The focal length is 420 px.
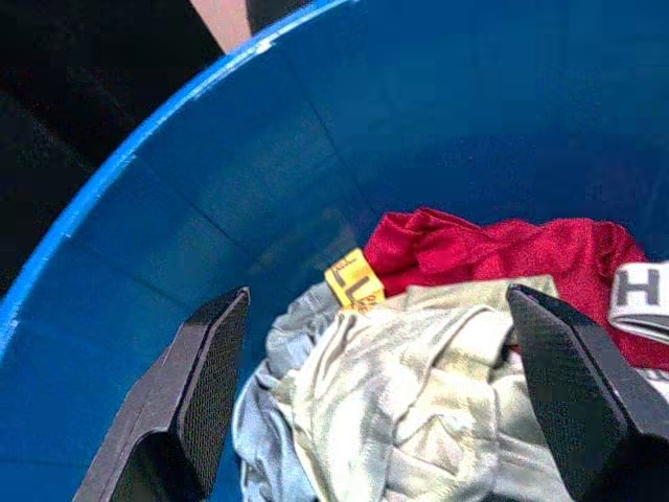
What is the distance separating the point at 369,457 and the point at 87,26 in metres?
0.30

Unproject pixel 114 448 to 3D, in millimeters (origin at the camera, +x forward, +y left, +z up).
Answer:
(63, 34, -31)

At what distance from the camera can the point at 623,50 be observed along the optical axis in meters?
0.17

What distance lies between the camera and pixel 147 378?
0.07 metres

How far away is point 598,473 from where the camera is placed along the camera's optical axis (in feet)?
0.23

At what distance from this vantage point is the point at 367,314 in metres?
0.23

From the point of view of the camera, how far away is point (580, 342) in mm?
81

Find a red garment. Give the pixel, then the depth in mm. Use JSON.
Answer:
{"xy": [490, 251], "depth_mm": 241}

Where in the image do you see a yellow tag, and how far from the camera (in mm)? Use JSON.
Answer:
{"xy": [354, 279], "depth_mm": 277}

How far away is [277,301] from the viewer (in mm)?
282

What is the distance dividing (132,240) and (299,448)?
132 millimetres

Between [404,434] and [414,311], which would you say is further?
[414,311]

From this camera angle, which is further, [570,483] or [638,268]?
[638,268]

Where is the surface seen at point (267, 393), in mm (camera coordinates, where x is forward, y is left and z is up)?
(242, 40, -86)

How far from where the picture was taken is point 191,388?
73mm

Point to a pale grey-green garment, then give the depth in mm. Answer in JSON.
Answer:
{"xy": [418, 396], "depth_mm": 175}

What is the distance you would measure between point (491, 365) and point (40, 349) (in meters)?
0.18

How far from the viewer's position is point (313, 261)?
29.1 centimetres

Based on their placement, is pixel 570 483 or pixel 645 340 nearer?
pixel 570 483

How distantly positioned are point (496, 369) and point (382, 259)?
0.393ft
